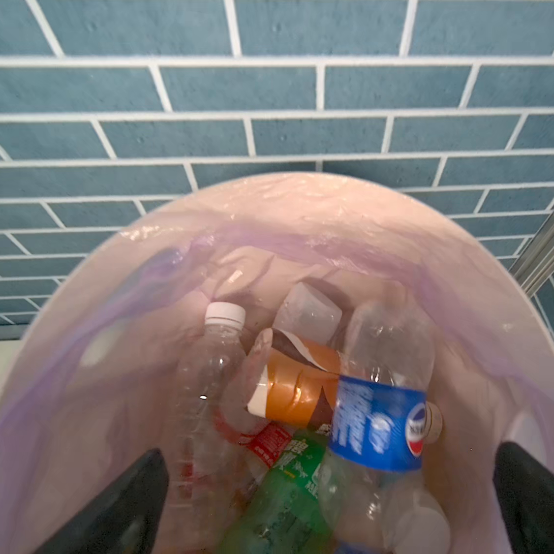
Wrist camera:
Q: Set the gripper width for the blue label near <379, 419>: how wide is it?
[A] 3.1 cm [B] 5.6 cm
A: [B] 5.6 cm
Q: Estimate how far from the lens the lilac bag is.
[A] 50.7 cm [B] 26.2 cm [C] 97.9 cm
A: [B] 26.2 cm
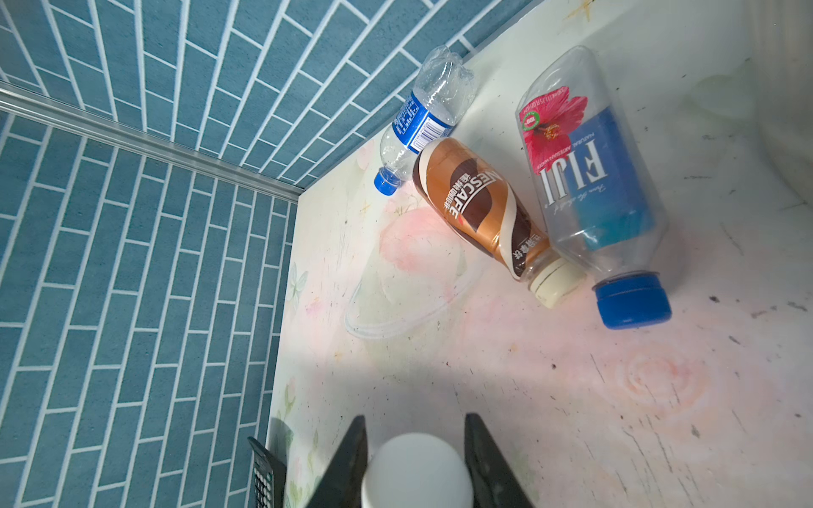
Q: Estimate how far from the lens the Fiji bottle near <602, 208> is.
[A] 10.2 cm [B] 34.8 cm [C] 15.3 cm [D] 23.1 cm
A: [C] 15.3 cm
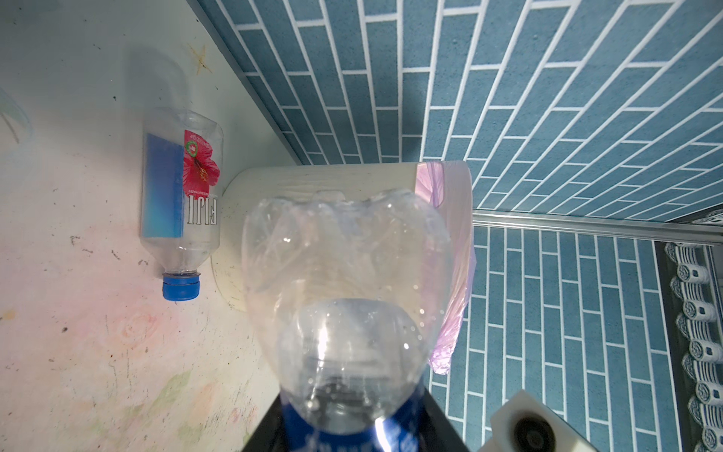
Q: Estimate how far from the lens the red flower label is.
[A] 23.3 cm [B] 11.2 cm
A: [A] 23.3 cm
